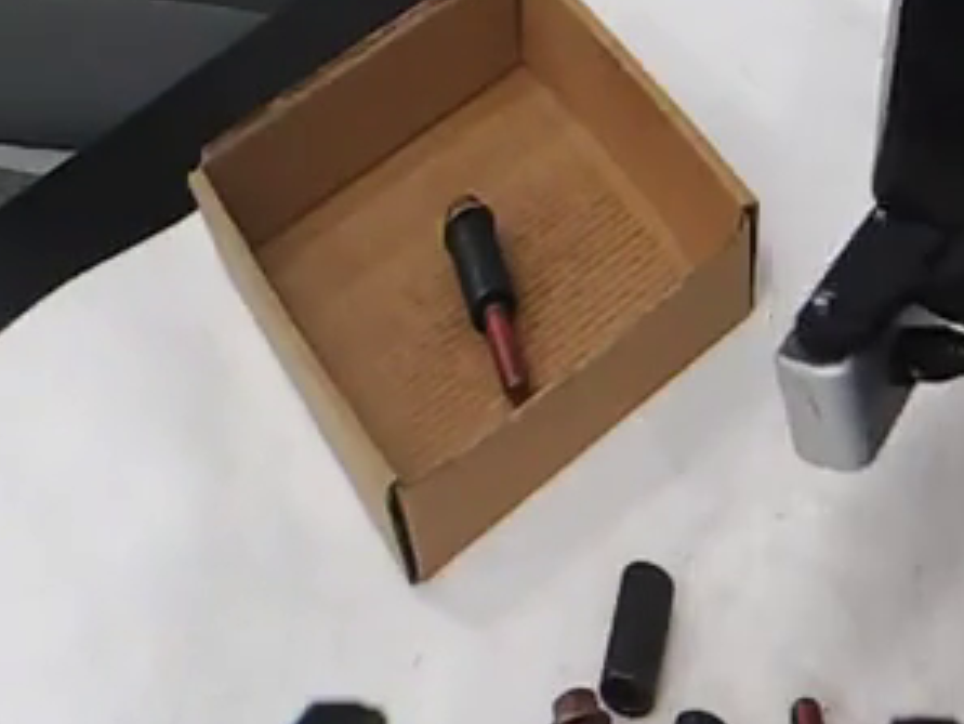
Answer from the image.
Would the box go between two walls 20 centimeters apart?
Yep.
Find the depth of the box. Answer in cm.
46.1
